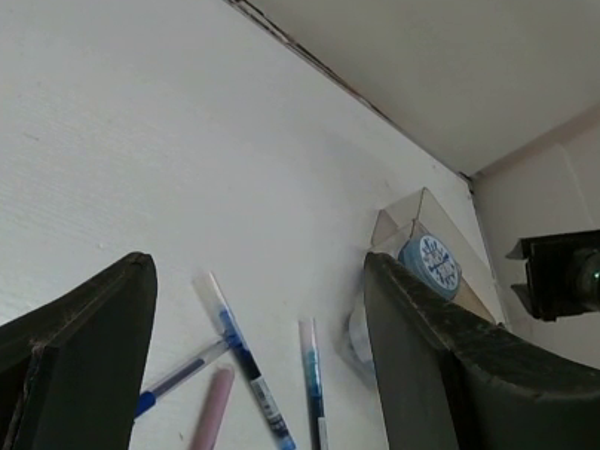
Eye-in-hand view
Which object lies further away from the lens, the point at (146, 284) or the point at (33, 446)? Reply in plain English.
Of the point at (146, 284) and the point at (33, 446), the more distant from the viewpoint is the point at (146, 284).
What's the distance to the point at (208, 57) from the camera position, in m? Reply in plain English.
Along the camera's viewing axis, the point at (208, 57) is 0.543 meters out.
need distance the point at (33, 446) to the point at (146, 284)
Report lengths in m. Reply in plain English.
The 3D distance between the point at (33, 446) and the point at (146, 284) comes to 0.063 meters.
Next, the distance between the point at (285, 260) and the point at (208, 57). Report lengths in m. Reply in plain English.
Measured point to point, the point at (285, 260) and the point at (208, 57) are 0.207 meters apart.
